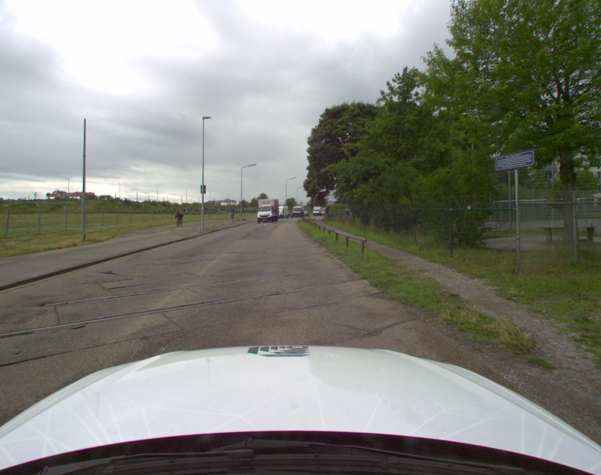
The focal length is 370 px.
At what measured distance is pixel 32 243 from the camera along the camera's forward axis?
49.1 feet

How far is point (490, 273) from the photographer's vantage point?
879 cm

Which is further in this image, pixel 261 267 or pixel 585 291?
pixel 261 267

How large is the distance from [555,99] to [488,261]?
191 inches

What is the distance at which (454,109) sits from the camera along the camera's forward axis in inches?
465

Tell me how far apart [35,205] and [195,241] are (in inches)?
434

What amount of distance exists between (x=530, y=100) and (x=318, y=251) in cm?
788

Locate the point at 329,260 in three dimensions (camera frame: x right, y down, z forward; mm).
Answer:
(800, 639, 11316)

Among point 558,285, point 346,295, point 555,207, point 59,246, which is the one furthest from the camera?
point 59,246

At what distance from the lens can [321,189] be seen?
4836 cm

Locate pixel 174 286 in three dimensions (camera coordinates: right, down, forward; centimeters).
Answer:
(-258, 97, 745)

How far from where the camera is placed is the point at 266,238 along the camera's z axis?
64.0 ft

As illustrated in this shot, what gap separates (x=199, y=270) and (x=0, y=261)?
6112 millimetres

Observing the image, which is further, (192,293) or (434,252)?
(434,252)

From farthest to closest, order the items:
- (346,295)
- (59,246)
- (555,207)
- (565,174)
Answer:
(59,246) > (565,174) > (555,207) > (346,295)

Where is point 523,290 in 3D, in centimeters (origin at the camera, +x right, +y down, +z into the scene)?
(396, 91, 716)

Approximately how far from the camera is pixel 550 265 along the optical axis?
9.68 meters

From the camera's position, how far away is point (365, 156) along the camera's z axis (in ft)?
96.6

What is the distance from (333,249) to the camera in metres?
13.8

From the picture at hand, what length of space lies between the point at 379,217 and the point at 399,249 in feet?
22.1

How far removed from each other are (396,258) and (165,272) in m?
6.64

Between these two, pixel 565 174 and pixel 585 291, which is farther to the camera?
pixel 565 174

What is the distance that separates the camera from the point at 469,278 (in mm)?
8531
